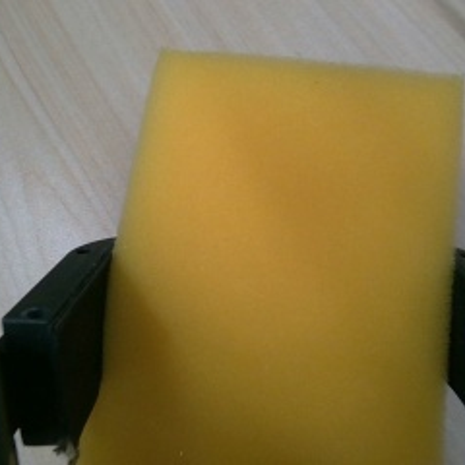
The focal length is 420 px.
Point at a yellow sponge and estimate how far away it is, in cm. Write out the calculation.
Location: (281, 272)
Edge pixels: (114, 256), (451, 277)
Size in the image = √((451 - 114)² + (277 - 256)²) = 338 px
Physical size ≈ 6.7 cm
Distance = focal length × physical size / size in the image = 420 × 6.7 / 338 = 8.3 cm
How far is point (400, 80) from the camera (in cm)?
8.6
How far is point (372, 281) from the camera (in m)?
0.080
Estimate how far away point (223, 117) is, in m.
0.088
